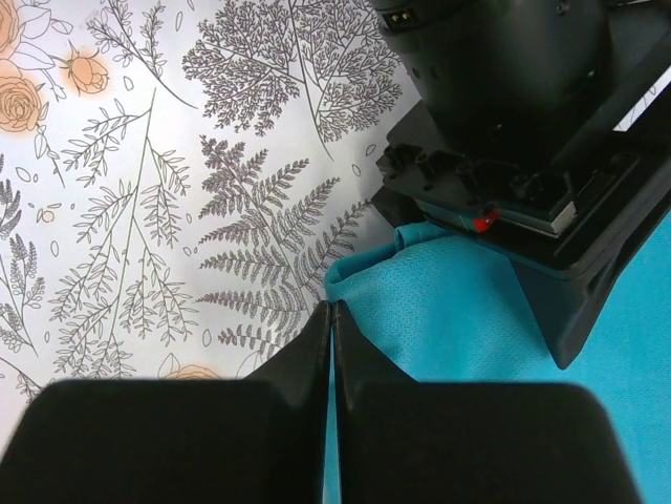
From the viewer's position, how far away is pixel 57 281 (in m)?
0.211

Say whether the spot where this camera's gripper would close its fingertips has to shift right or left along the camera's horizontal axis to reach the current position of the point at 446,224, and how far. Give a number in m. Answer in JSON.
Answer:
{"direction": "right", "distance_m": 0.040}

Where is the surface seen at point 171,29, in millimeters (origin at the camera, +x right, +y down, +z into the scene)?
(-80, -110, 198)

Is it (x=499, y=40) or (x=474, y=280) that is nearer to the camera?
(x=499, y=40)

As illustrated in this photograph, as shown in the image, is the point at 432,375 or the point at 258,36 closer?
the point at 432,375

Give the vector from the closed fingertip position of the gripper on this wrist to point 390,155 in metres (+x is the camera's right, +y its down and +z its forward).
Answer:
(0.022, -0.057, 0.007)

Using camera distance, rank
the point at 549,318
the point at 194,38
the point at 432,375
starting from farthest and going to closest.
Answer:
the point at 194,38
the point at 432,375
the point at 549,318

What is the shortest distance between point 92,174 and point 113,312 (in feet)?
0.232

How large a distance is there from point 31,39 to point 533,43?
0.225 m

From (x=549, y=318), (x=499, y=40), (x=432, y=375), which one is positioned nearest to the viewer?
(x=499, y=40)

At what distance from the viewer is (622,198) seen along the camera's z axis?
0.108m

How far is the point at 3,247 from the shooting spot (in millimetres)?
209

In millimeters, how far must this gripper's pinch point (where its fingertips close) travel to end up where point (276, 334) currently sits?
75

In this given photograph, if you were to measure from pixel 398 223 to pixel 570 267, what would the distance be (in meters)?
0.085

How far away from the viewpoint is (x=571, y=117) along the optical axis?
0.363ft

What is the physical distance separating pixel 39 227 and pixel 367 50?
187 millimetres

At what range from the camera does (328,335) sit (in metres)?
0.111

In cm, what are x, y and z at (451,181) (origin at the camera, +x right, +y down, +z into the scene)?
(3.7, -2.4, 13.2)

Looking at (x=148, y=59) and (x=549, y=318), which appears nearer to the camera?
(x=549, y=318)

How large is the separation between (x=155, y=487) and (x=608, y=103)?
0.423 feet

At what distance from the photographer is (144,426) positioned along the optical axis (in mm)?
32

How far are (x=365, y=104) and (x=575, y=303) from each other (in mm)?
129

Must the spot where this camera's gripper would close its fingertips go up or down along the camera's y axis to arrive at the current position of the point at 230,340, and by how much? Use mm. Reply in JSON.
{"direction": "down", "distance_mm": 25}

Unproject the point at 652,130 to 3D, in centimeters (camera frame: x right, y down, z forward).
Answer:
(9.0, -3.6, 11.5)

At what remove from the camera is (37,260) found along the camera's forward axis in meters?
0.210

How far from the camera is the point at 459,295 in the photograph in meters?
0.172

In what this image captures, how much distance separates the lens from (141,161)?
205mm
